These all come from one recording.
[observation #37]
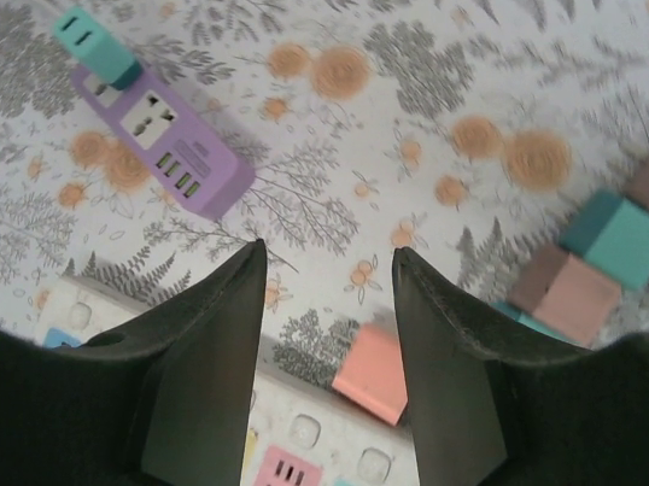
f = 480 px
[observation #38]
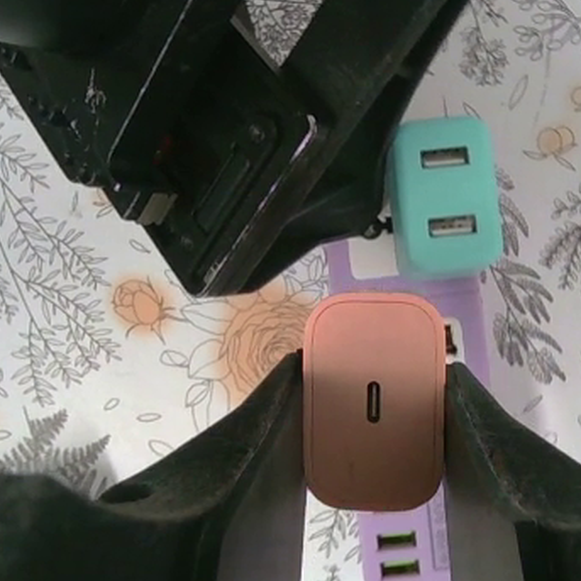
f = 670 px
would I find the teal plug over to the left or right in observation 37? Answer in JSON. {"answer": "left"}
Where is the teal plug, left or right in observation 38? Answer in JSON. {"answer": "right"}
